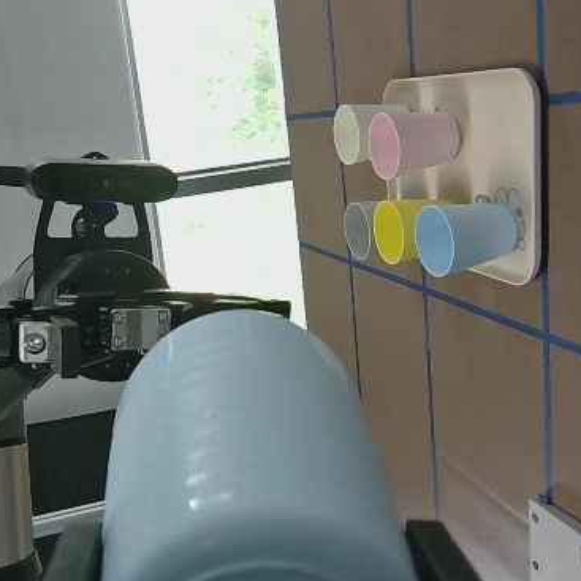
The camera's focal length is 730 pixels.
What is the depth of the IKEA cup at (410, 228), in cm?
86.8
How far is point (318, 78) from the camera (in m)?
1.200
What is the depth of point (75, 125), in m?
2.420
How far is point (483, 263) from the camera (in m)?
0.831
